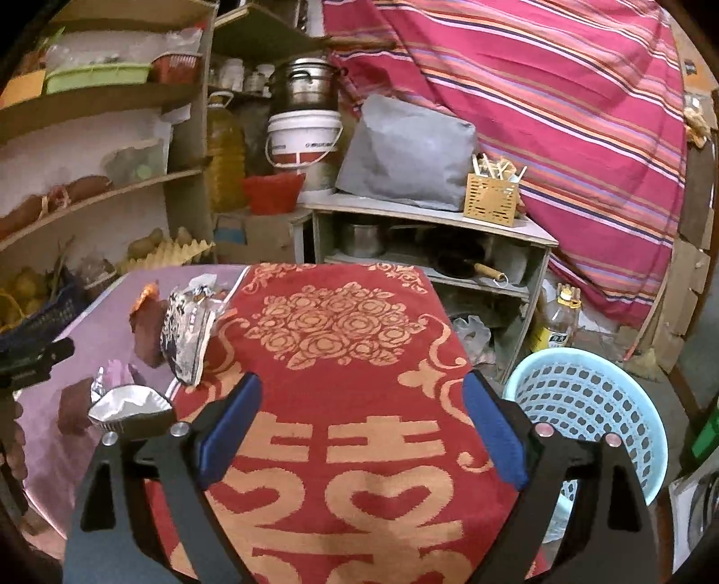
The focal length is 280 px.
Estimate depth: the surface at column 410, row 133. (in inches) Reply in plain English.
Measured from the camera, the surface at column 410, row 133 is 28.9 inches away.
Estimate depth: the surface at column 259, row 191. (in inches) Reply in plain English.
Measured from the camera, the surface at column 259, row 191 is 31.5 inches away.
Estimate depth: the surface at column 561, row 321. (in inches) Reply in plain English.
Measured from the camera, the surface at column 561, row 321 is 34.8 inches away.
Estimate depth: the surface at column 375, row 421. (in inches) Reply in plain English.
Measured from the camera, the surface at column 375, row 421 is 9.3 inches away.
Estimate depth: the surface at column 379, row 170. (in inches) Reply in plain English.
Measured from the camera, the surface at column 379, row 170 is 33.8 inches away.
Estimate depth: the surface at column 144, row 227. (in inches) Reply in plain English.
Measured from the camera, the surface at column 144, row 227 is 30.3 inches away.
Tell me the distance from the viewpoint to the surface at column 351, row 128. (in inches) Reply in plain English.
Relative to the camera, the surface at column 351, row 128 sits at a depth of 40.1 inches.
